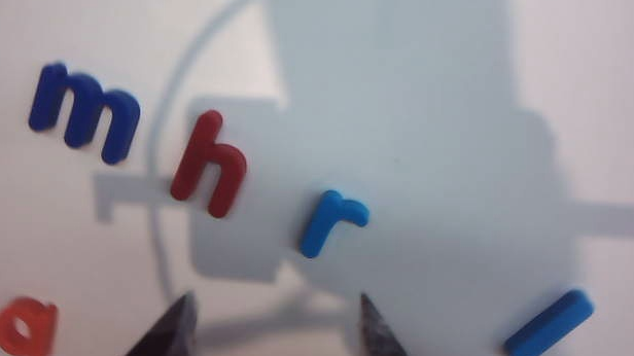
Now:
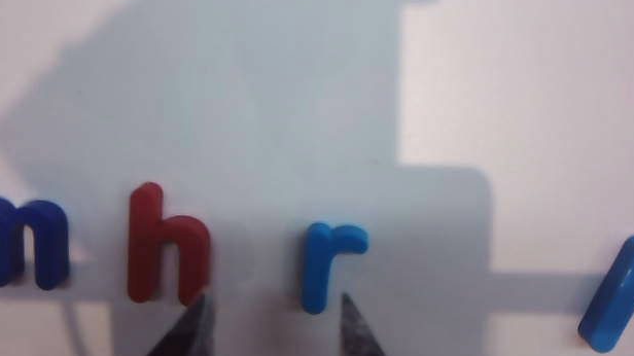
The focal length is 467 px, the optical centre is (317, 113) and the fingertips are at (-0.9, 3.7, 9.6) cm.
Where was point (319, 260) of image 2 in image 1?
[324, 220]
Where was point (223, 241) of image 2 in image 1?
[256, 177]
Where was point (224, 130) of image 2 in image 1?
[285, 91]
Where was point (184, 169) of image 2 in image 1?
[244, 110]
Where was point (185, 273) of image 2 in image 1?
[220, 190]
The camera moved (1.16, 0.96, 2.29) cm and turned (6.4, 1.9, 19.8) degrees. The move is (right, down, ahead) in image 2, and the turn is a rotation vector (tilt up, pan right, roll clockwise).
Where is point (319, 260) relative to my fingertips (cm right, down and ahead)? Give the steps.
Match in image 1: (324, 220)
Lens distortion: small
Corrected for the turn = (324, 220) rotated by (-6.4, -1.9, -19.8) degrees = (355, 269)
Shift in x = 355 − 319 = 36 px
Pixels from centre = 355 − 317 = 38 px
Depth = (focal length × move right − pixels from centre × move ahead) ÷ shift = (467 × 1.16 − 38 × 2.29) ÷ 36 = (541.72 − 87.02) ÷ 36 = 454.7 ÷ 36 = 12.6 cm
Right of the camera = (x − centre x) × depth ÷ focal length = (319 − 317) × 12.6 ÷ 467 = 0.1 cm
Down from the camera = (y − centre y) × depth ÷ focal length = (260 − 113) × 12.6 ÷ 467 = 4.0 cm
From the fingertips = (right, down, depth) − fingertips = (0.1, 4.0, 12.6) − (-0.9, 3.7, 9.6) = (1.0, 0.3, 3.0) cm
If I closed now, would that point be between the fingertips? no
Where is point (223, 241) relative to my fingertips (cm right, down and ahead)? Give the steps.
Match in image 1: (256, 177)
Lens distortion: small
Corrected for the turn = (256, 177) rotated by (-6.4, -1.9, -19.8) degrees = (274, 251)
Shift in x = 274 − 223 = 51 px
Pixels from centre = 274 − 317 = -43 px
Depth = (focal length × move right − pixels from centre × move ahead) ÷ shift = (467 × 1.16 − (-43) × 2.29) ÷ 51 = (541.72 − (-98.47)) ÷ 51 = 640.19 ÷ 51 = 12.6 cm
Right of the camera = (x − centre x) × depth ÷ focal length = (223 − 317) × 12.6 ÷ 467 = -2.5 cm
Down from the camera = (y − centre y) × depth ÷ focal length = (241 − 113) × 12.6 ÷ 467 = 3.5 cm
From the fingertips = (right, down, depth) − fingertips = (-2.5, 3.5, 12.6) − (-0.9, 3.7, 9.6) = (-1.6, -0.2, 3.0) cm
If I closed now, would that point be between the fingertips? no
